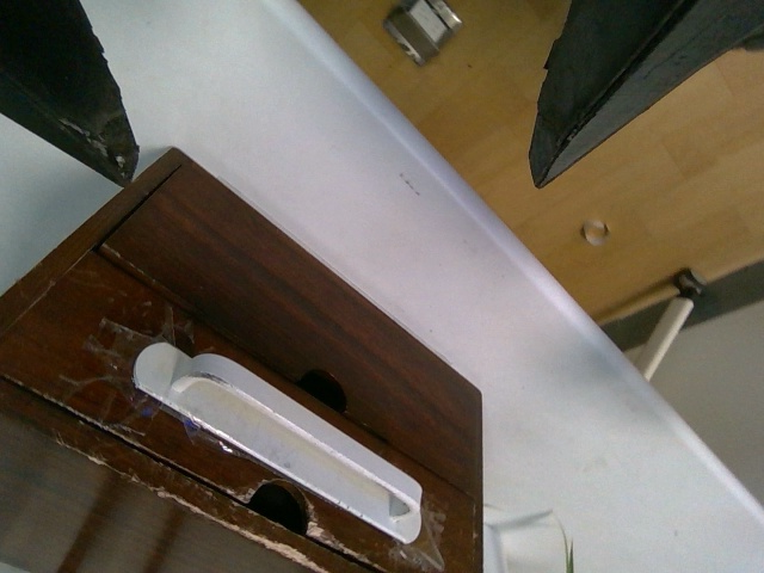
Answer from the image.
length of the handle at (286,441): 18cm.
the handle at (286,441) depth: 27cm.
